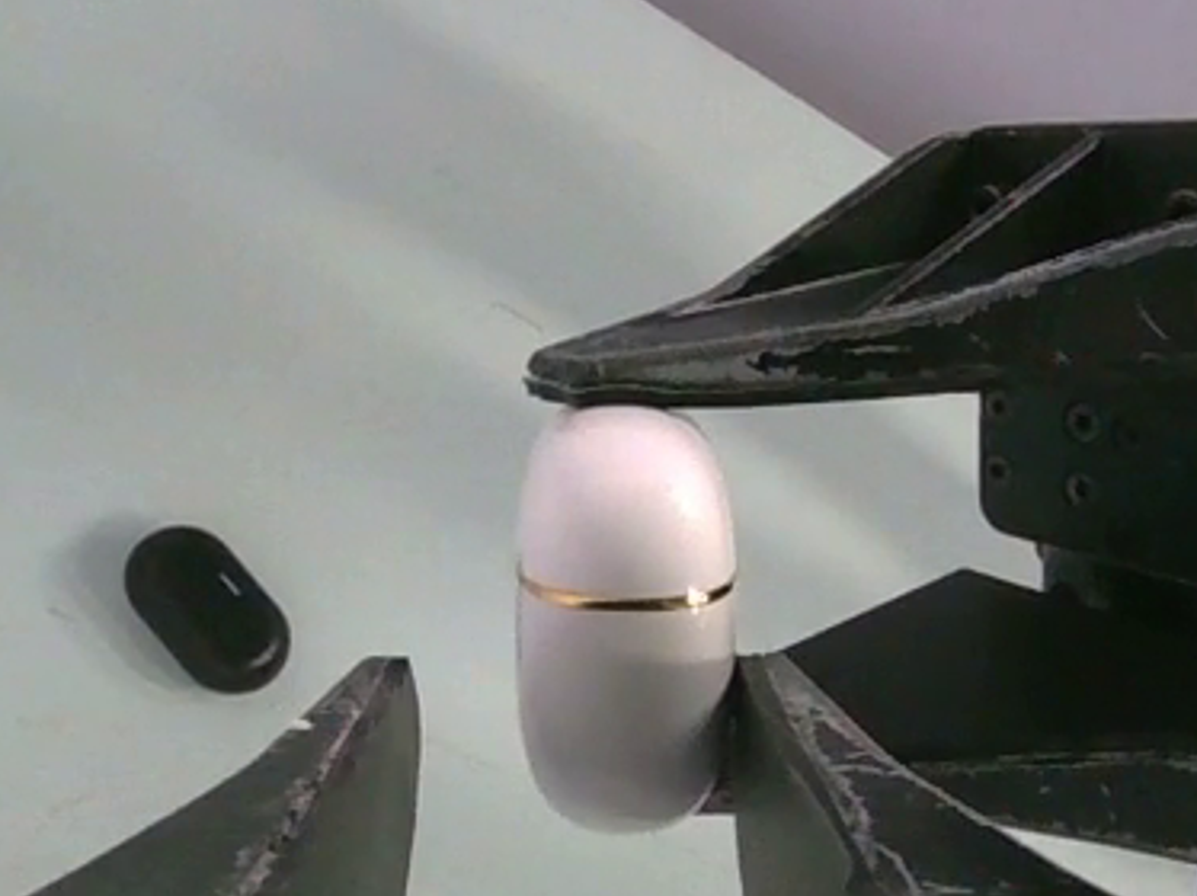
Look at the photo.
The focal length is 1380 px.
width of the white earbud in scene ... 2 cm.
est. length of the white earbud ... 4 cm.
camera range to the white earbud ... 14 cm.
